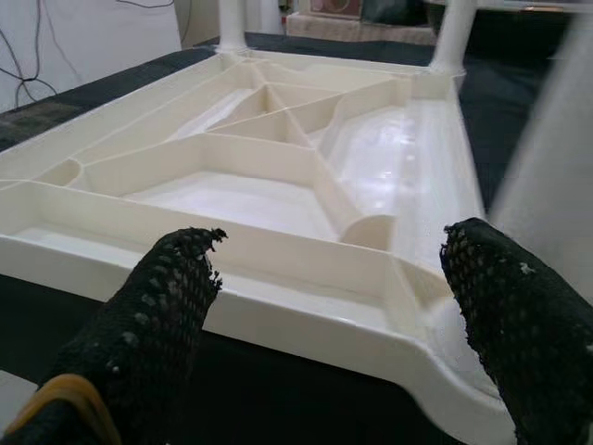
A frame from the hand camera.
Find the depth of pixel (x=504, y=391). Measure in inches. 2.9in
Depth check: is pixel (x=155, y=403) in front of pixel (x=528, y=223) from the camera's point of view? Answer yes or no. yes
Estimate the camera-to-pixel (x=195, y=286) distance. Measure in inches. 3.3in
